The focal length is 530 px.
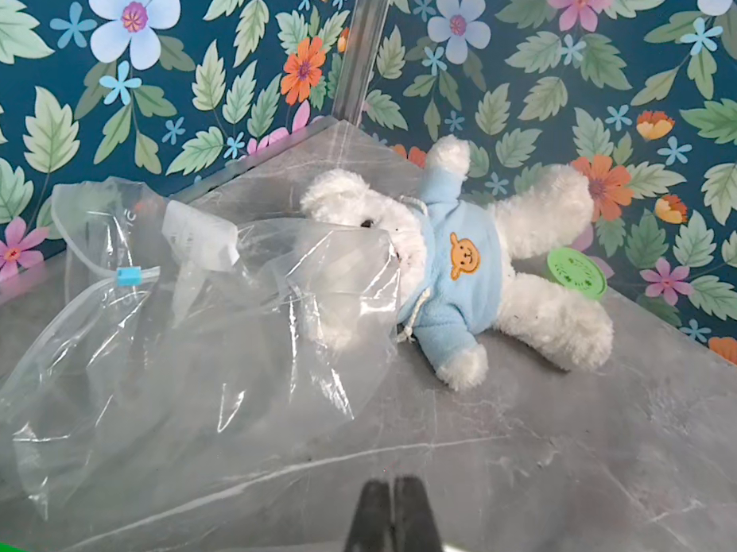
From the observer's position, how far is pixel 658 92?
0.568m

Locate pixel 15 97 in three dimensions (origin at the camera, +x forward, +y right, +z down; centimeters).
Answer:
(39.6, -25.8, -12.6)

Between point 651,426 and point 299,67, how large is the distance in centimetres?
54.1

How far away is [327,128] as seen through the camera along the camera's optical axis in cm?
71.2

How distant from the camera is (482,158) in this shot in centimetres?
73.4

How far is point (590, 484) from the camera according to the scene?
0.464 m

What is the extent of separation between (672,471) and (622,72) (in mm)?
395

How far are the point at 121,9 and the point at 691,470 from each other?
0.624 metres

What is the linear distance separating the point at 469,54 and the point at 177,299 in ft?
1.609

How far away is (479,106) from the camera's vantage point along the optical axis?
27.41 inches

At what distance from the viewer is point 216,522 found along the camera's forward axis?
1.251 feet

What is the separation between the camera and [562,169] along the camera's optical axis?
0.524 m

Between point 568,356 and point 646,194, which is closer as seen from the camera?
point 568,356

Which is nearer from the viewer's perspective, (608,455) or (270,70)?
(608,455)

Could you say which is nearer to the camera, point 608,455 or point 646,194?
point 608,455

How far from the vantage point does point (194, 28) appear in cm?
48.6

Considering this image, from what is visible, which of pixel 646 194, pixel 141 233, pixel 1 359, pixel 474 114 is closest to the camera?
pixel 141 233

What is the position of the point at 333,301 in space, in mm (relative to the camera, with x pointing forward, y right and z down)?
(315, -20, 12)

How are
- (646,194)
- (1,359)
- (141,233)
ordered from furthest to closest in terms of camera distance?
(646,194) → (1,359) → (141,233)

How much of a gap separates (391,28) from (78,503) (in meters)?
0.610

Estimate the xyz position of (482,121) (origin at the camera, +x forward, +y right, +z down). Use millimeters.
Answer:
(705, 158, -201)

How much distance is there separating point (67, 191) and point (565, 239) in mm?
441

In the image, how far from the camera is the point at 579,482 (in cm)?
46.3
